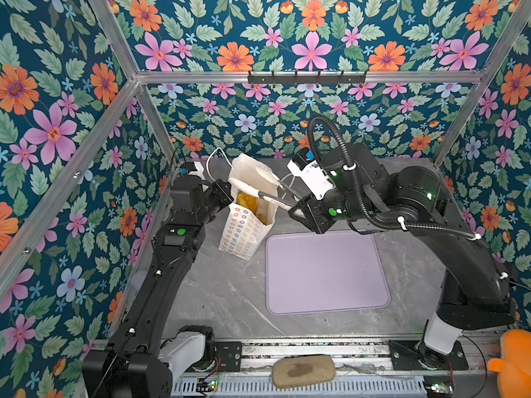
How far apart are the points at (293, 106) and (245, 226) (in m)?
0.52
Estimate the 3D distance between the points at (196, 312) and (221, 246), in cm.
20.6
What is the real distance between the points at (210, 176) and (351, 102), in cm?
62.1
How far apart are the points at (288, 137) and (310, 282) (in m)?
0.60
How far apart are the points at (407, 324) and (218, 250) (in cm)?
62.6
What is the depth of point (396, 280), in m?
0.90
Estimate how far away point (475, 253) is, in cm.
39.6
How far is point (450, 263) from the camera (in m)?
0.42
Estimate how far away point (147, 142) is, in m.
1.08
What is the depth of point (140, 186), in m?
1.03
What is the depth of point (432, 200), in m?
0.37
